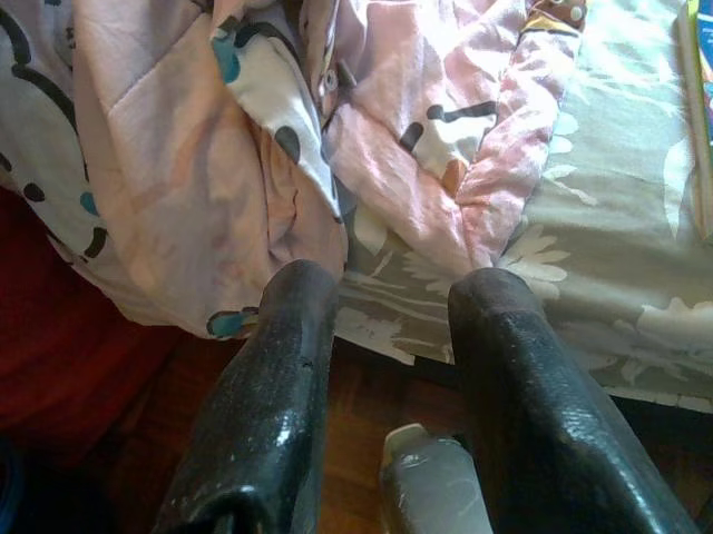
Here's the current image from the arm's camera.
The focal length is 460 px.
Distance of the wooden floor at (357, 412) from the lens? I need it in centimeters.
Answer: 68.0 cm
Distance of point (697, 209) from the lens? I need it in centimeters.
Answer: 29.1 cm
Distance of point (323, 218) from the lens? I need it in centimeters.
Answer: 31.5 cm
